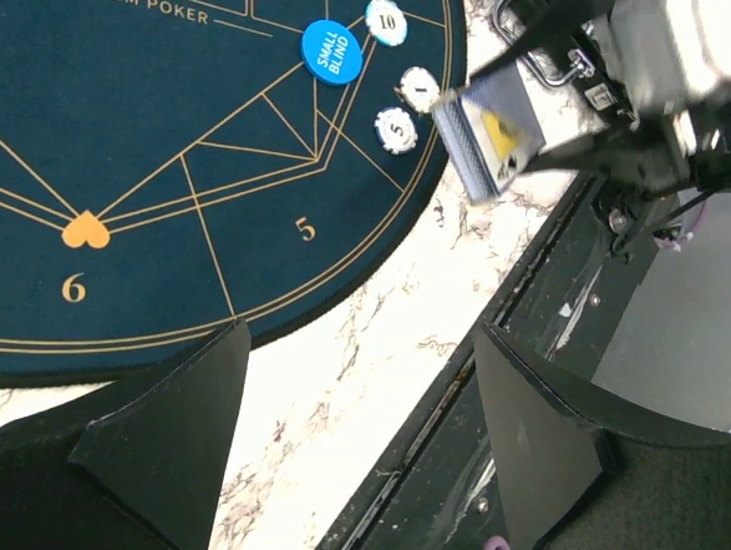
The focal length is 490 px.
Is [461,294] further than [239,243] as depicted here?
Yes

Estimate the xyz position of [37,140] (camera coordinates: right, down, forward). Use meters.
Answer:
(-0.186, -0.077, 0.281)

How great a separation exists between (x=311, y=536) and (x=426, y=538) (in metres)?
0.099

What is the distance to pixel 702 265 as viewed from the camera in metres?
0.618

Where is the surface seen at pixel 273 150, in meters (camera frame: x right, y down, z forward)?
(-0.065, -0.088, 0.348)

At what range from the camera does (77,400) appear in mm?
90

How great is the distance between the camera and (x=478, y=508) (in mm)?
407

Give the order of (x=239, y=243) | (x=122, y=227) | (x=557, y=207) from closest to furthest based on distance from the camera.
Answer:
(x=122, y=227) < (x=239, y=243) < (x=557, y=207)

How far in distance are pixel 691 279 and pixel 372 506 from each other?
1.643 ft

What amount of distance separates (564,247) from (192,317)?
1.213ft

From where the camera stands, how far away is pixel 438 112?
28.2 centimetres

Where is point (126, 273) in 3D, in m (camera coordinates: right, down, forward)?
(-0.143, -0.001, 0.296)

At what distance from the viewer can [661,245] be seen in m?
0.576

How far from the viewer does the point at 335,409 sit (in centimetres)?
35.7

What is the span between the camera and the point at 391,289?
1.280 feet

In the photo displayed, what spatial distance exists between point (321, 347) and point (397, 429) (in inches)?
3.62

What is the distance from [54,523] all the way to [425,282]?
0.356 meters

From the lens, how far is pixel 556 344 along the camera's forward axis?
47.1 centimetres

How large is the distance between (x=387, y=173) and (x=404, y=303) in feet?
0.345

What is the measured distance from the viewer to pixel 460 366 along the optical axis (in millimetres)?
421

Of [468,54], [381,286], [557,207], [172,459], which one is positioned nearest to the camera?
[172,459]

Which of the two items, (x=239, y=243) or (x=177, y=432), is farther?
(x=239, y=243)
